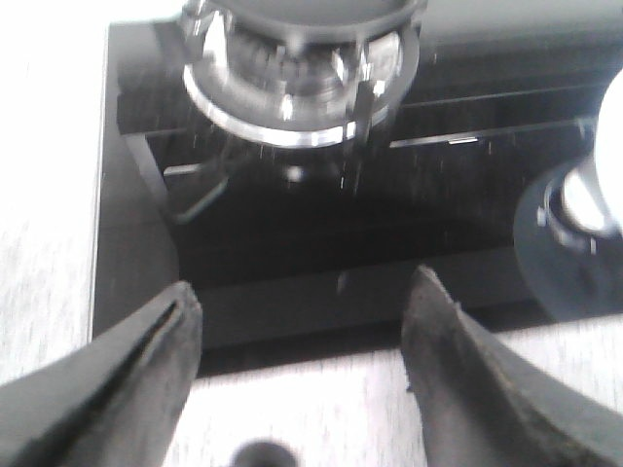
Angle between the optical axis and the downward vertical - 27°
